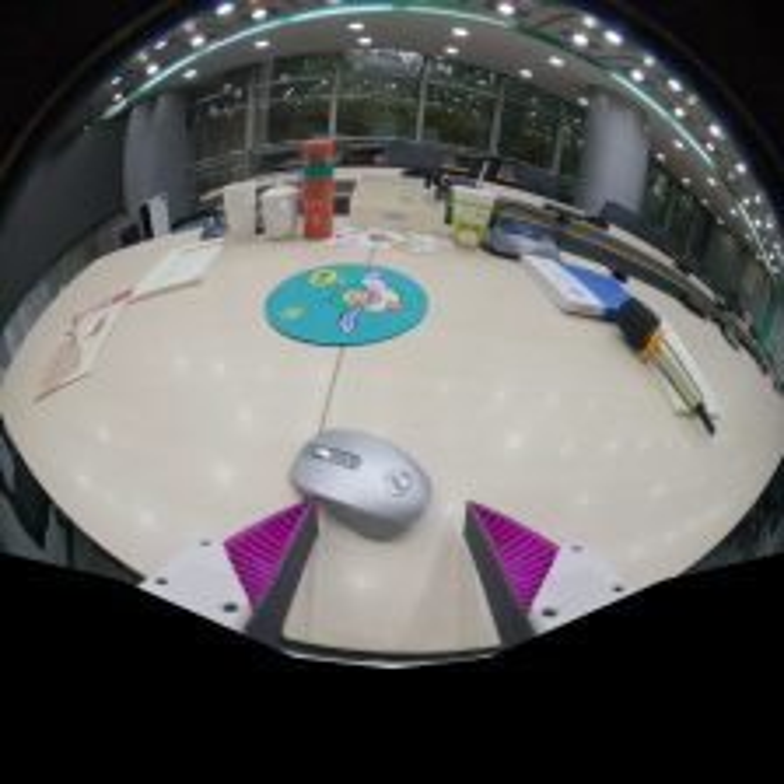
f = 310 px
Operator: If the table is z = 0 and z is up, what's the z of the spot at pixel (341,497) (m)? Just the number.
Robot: 0.029
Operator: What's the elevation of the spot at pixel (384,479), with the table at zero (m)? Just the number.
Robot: 0.032
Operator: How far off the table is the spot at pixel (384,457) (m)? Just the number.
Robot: 0.034
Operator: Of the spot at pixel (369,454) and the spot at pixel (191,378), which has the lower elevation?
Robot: spot at pixel (191,378)
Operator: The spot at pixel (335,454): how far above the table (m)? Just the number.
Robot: 0.031
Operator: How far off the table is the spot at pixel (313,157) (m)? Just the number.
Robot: 0.183
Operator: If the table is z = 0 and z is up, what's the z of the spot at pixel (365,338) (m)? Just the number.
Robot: 0.000
